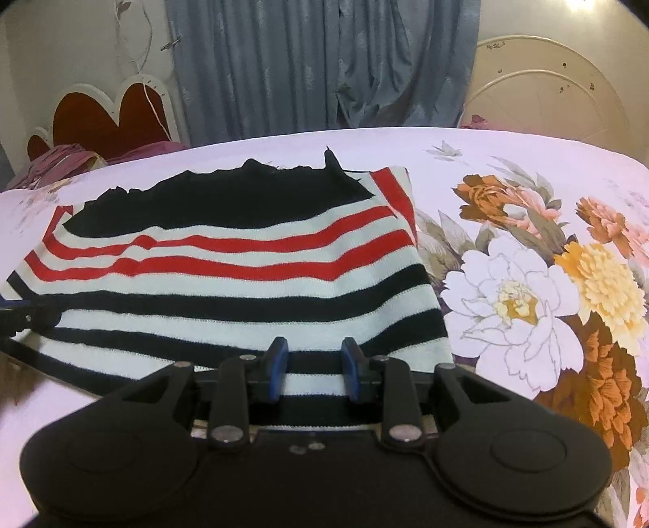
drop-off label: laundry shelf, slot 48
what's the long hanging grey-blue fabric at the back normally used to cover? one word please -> window
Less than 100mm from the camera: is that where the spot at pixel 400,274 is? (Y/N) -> N.
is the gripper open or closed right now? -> it looks open
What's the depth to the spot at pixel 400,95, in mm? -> About 1055mm.
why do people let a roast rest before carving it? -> resting helps the meat hold on to its juices so it stays moist when you cut it.
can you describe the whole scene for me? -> a striped piece of fabric in black, white and red lies on a pale surface with a big floral print. a black gripper with bits of blue on it reaches in from the bottom. behind it there's a grey-blue curtain, a pale wall and some purplish cloth off to the left.
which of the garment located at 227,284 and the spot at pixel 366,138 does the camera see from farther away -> The spot at pixel 366,138.
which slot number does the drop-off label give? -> the label gives slot 48.
